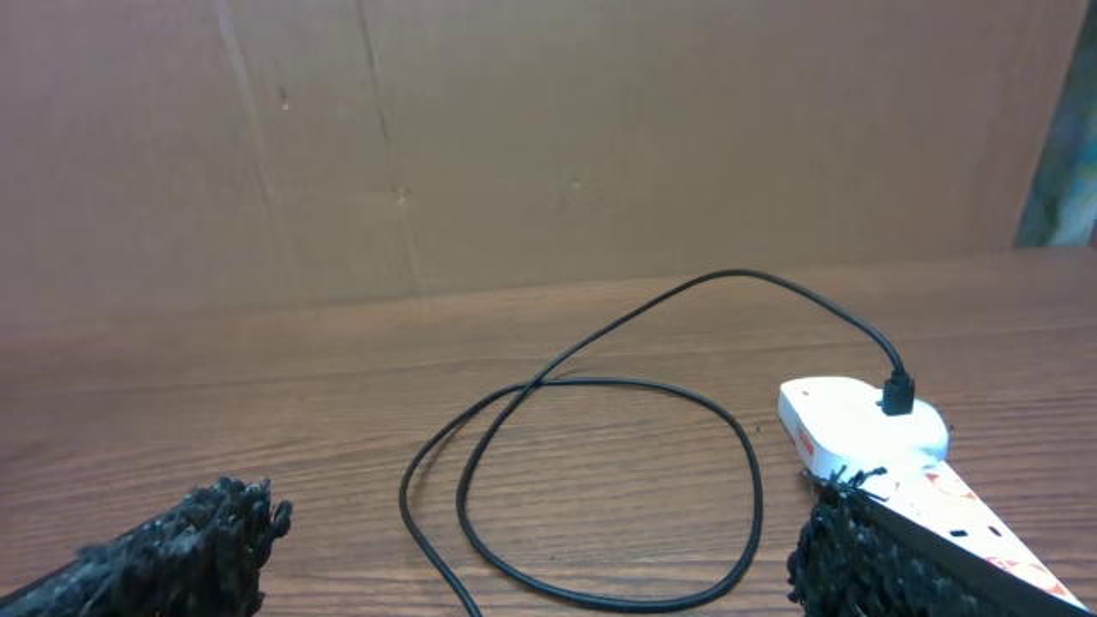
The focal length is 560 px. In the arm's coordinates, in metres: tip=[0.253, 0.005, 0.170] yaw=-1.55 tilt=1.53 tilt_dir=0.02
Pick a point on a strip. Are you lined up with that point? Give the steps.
Strip: pixel (857, 431)
Going straight down, the gripper lands: below the picture
Offset right in the picture ≈ 0.153 m
Offset up in the picture ≈ 0.163 m
Picture right, in the arm's axes = (cos(yaw), sin(yaw)) = (cos(-1.55), sin(-1.55)) = (0.021, -1.000)
Picture up, in the arm's axes = (-sin(yaw), cos(yaw)) = (1.000, 0.021)
Move = offset right × picture right + offset up × picture up = 0.153 × (0.021, -1.000) + 0.163 × (1.000, 0.021) = (0.166, -0.150) m
New position = tip + move = (0.253, 0.005) + (0.166, -0.150) = (0.419, -0.145) m
Distance to move = √(0.166² + (-0.150)²) = 0.224 m
Lined up (within 0.02 m)? 0.224 ≥ 0.02, so no
